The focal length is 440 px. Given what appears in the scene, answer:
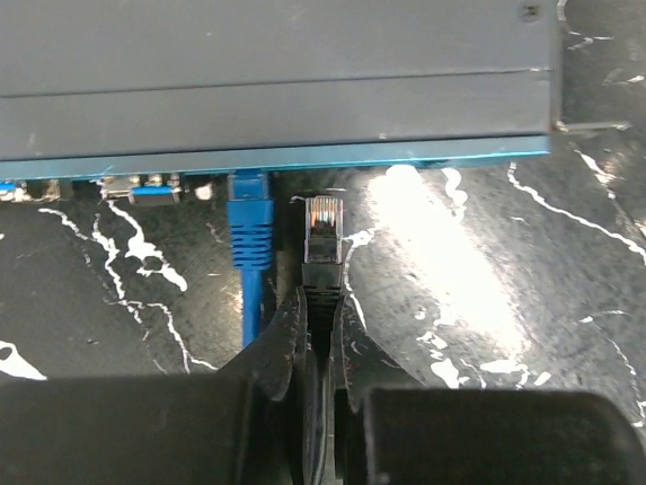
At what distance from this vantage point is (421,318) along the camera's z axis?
15.9 centimetres

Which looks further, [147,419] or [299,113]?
[299,113]

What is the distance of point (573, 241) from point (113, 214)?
0.543ft

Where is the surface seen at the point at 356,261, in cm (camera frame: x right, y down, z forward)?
(1.2, 0.7, 15.8)

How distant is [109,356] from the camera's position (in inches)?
6.40

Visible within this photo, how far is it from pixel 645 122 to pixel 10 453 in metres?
0.191

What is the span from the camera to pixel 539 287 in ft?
0.517

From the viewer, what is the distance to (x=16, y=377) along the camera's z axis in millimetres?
164

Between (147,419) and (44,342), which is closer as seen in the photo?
(147,419)

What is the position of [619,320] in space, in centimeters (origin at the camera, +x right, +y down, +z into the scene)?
(10.9, 2.9, 15.8)

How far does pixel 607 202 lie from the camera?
15.5 cm

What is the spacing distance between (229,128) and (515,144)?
0.073 metres

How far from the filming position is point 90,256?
15.9cm

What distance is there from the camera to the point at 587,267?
0.157 metres

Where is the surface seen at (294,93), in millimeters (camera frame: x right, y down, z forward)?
(-7, -37, 111)

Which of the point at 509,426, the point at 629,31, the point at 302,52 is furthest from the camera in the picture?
the point at 629,31

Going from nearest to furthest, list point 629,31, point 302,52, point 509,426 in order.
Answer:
point 509,426 < point 302,52 < point 629,31

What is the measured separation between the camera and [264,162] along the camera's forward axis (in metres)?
0.113

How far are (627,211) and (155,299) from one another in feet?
0.570

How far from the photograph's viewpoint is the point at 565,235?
6.13 inches

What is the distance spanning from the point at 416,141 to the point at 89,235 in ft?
0.393

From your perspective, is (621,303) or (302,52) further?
(621,303)

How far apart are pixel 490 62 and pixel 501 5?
14 mm
